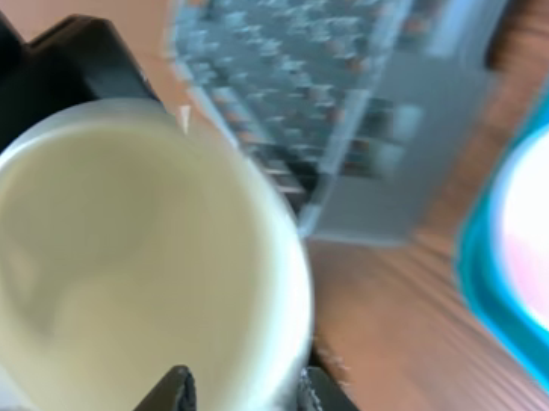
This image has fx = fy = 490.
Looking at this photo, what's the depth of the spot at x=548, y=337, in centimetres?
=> It's roughly 31.8 cm from the lens.
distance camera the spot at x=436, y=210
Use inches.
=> 16.1 in, roughly.
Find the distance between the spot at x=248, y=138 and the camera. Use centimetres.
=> 54.0 cm, roughly.
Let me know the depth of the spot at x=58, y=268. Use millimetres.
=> Roughly 134 mm.
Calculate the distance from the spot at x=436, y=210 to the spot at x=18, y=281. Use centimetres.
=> About 34.5 cm, straight-line.
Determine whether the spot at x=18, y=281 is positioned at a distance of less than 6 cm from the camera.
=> No.
